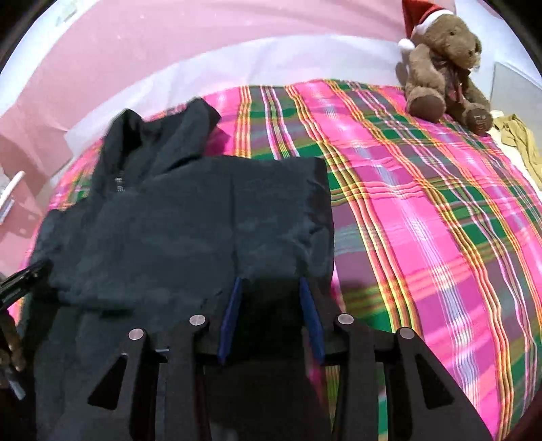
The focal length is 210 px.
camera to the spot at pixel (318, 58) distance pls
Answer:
0.475 m
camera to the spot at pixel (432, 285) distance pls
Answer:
0.150 m
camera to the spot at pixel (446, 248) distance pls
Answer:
0.170 m
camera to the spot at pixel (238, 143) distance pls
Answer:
0.354 m
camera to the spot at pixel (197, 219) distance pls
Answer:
0.153 m
